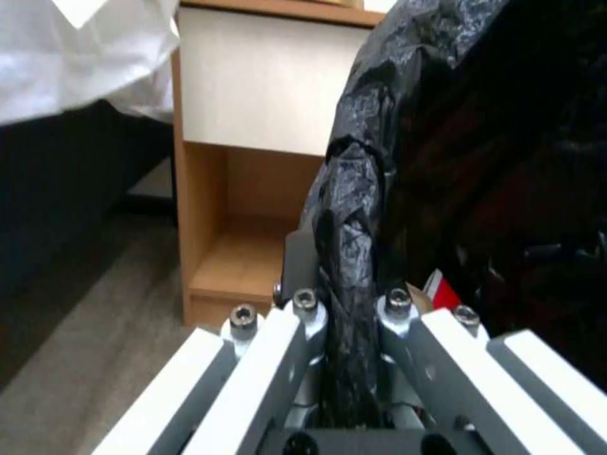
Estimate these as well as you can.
[INFO] range to pixel (24, 412) (metres): 0.45
[INFO] more remote of pixel (119, 246) and pixel (460, 35): pixel (119, 246)
[INFO] real distance pixel (343, 165) to pixel (460, 35) (metres): 0.06
[INFO] depth to pixel (379, 35) (metres): 0.13
[INFO] farther from camera (pixel (449, 390) vs pixel (343, 165)): pixel (343, 165)
[INFO] distance from camera to pixel (211, 305) (metres): 0.62
